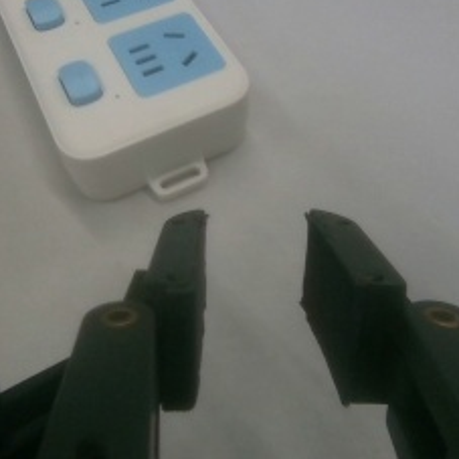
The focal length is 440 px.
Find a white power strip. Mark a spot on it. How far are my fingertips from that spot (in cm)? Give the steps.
Where the fingertips would meet: pixel (252, 241), depth ≈ 11.2 cm
White power strip: pixel (138, 79), depth ≈ 15.5 cm
Ahead = object depth − fingertip depth = 15.5 − 11.2 = 4.3 cm
Right of the fingertips ≈ -3.7 cm
Down from the fingertips ≈ -5.5 cm
Distance = √(ahead² + right² + down²) = √(4.3² + (-3.7)² + (-5.5)²) = 7.9 cm
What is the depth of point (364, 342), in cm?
7.3
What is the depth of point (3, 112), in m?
0.19
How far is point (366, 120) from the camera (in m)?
0.19
